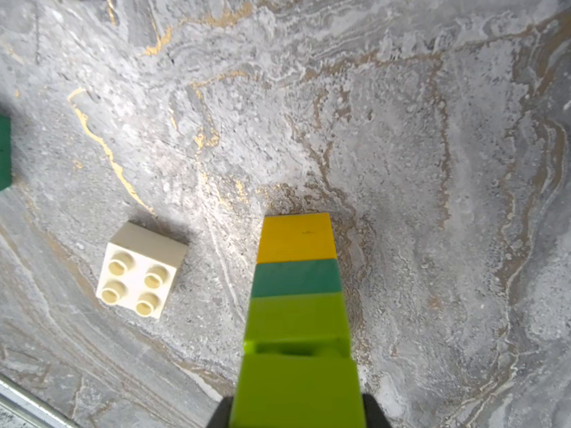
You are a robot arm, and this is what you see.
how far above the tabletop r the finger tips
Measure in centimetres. 8.7 cm
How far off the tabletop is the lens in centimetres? 14.9 cm
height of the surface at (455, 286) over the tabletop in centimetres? 0.0 cm
